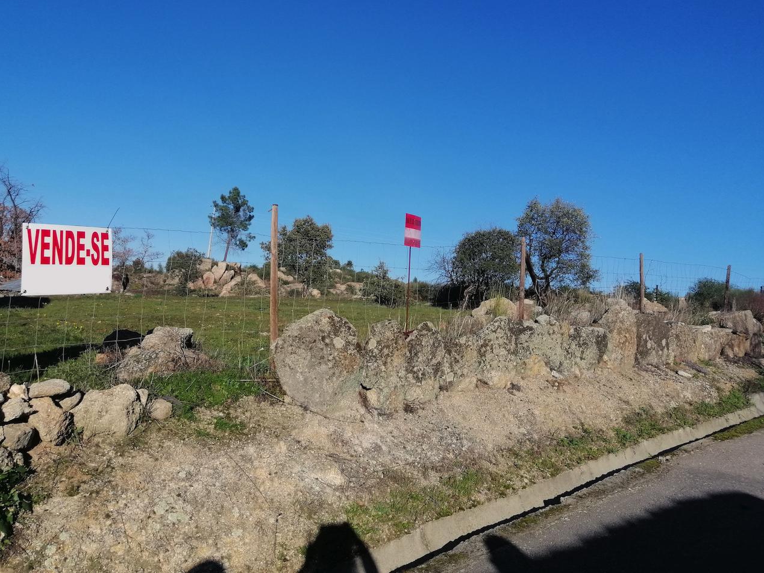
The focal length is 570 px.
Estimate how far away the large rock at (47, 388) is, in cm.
509.4
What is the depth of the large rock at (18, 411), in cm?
478.5
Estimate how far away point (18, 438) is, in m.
4.691
